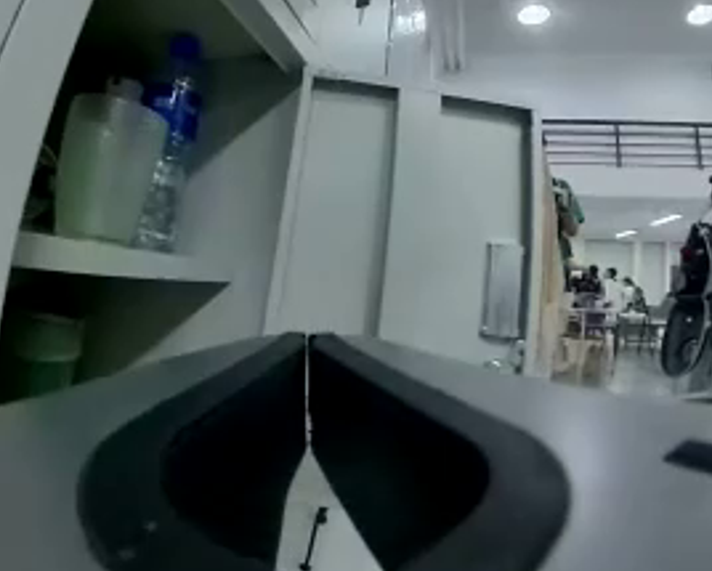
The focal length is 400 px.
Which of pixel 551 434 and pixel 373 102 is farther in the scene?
pixel 373 102

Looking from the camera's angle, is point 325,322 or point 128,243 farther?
point 325,322

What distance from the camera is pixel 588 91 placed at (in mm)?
5715

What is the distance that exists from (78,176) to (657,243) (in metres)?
7.191

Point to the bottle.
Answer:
(174,142)

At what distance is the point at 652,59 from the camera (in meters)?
5.027

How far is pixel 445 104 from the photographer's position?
0.386m

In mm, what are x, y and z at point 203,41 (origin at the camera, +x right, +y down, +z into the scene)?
(-162, -254, 350)

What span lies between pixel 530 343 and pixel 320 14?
0.405 m

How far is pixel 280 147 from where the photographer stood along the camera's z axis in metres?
0.388

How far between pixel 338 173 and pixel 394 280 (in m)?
0.113

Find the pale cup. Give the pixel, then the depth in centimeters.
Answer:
(107, 168), 23.7 centimeters

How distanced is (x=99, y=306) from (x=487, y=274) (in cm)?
42.4

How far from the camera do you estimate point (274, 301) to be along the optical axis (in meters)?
0.366

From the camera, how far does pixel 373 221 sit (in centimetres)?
38.0

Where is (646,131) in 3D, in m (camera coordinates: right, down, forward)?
(4.712, -2.065, 5.497)

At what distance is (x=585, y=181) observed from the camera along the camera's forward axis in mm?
6025

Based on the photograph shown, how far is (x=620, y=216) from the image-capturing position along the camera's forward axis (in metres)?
5.785

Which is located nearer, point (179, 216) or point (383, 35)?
point (179, 216)
